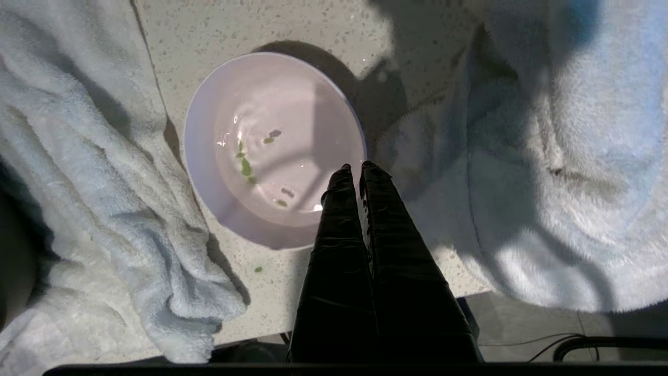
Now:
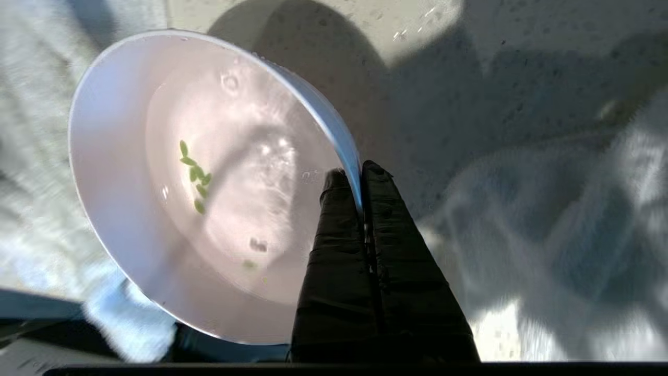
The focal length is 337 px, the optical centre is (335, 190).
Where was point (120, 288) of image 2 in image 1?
[165, 306]
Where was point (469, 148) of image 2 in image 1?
[378, 125]
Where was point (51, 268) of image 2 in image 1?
[102, 333]
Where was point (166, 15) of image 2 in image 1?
[162, 102]
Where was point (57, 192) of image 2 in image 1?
[106, 246]
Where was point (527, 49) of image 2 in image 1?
[386, 54]
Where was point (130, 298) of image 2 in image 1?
[174, 314]
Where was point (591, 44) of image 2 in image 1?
[419, 41]
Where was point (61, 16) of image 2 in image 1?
[96, 121]
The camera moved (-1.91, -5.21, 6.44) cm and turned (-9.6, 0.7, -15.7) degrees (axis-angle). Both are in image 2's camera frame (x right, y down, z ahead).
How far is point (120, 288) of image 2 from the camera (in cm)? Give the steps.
Same point in image 1: (165, 306)
Lens distortion: small
Corrected for the turn = (165, 306) rotated by (9.6, -0.7, 15.7) degrees = (148, 198)
Parallax in y = 198 - 288 = -90 px
Pixels from centre = 198 - 190 = 8 px
Depth = (focal length · move down - pixels from centre · move ahead) / parallax = (337 · (-5.21) - 8 · 6.44) / (-90) = (-1755.77 - 51.52) / (-90) = -1807.29 / (-90) = 20.1 cm
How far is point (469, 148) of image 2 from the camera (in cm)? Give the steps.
Same point in image 1: (378, 125)
Lens distortion: small
Corrected for the turn = (378, 125) rotated by (9.6, -0.7, 15.7) degrees = (400, 79)
Parallax in x = 400 - 469 = -69 px
Pixels from centre = 400 - 335 = 65 px
Depth = (focal length · move right - pixels from centre · move ahead) / parallax = (337 · (-1.91) - 65 · 6.44) / (-69) = (-643.67 - 418.6) / (-69) = -1062.27 / (-69) = 15.4 cm
